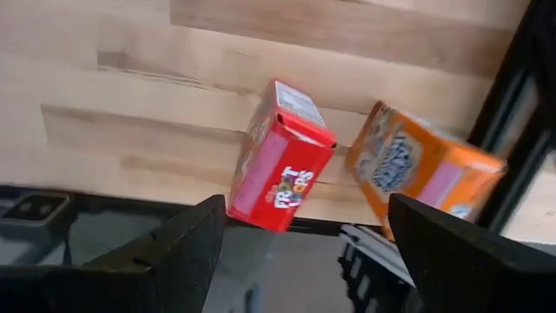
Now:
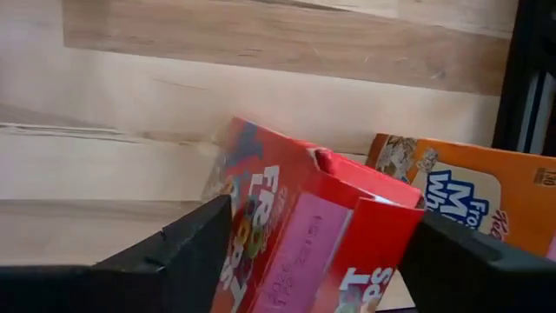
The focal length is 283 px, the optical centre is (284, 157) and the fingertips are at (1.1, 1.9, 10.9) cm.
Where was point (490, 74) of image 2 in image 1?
[487, 60]
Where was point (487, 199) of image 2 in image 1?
[414, 158]
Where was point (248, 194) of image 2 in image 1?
[260, 130]
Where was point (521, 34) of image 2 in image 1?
[522, 30]
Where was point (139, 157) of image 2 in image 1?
[210, 100]
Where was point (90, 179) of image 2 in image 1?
[181, 110]
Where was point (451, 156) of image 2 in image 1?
[407, 128]
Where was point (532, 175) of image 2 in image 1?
[432, 148]
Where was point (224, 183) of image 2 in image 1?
[255, 123]
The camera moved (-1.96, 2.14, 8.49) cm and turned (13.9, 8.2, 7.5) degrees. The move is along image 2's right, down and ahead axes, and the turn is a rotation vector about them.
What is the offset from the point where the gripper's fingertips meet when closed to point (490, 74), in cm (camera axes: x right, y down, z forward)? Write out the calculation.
In image 1: (487, 60)
Lens distortion: small
Without the rotation = (487, 60) rotated by (-13.9, -8.2, -7.5) degrees = (414, 117)
Shift in x = 414 − 490 = -76 px
Pixels from centre = 414 − 284 = 130 px
Depth = (focal length × move right − pixels from centre × move ahead) ÷ shift = (283 × (-1.96) − 130 × 8.49) ÷ (-76) = (-554.68 − 1103.7) ÷ (-76) = -1658.38 ÷ (-76) = 21.8 cm
Right of the camera ≈ 16.1 cm
Down from the camera ≈ -6.5 cm
From the fingertips = (right, down, depth) − fingertips = (16.1, -6.5, 21.8) − (1.1, 1.9, 10.9) = (15.0, -8.4, 10.9) cm
Would closing now pinch that exact spot? no
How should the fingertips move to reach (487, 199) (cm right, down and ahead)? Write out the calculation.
In image 1: (414, 158)
Lens distortion: small
Without the rotation = (414, 158) rotated by (-13.9, -8.2, -7.5) degrees = (373, 212)
Shift in x = 373 − 487 = -114 px
Pixels from centre = 373 − 284 = 89 px
Depth = (focal length × move right − pixels from centre × move ahead) ÷ shift = (283 × (-1.96) − 89 × 8.49) ÷ (-114) = (-554.68 − 755.61) ÷ (-114) = -1310.29 ÷ (-114) = 11.5 cm
Right of the camera ≈ 8.4 cm
Down from the camera ≈ 1.7 cm
From the fingertips = (right, down, depth) − fingertips = (8.4, 1.7, 11.5) − (1.1, 1.9, 10.9) = (7.3, -0.2, 0.6) cm
Would closing now pinch that exact spot? no
